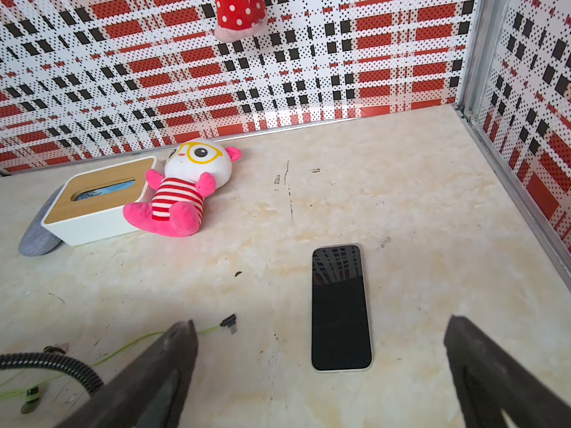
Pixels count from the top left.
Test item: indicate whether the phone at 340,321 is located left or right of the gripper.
Right.
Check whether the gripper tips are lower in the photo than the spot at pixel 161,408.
No.
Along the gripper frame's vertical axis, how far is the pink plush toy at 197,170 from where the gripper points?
Down: 10.3 cm.
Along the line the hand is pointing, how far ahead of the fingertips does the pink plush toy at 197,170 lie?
About 37.4 cm.
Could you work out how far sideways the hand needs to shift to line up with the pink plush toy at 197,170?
Left: 21.1 cm.
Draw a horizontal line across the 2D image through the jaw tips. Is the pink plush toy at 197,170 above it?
Yes.
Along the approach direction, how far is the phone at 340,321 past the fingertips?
About 17.5 cm.
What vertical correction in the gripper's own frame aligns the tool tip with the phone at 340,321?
Down: 20.5 cm.
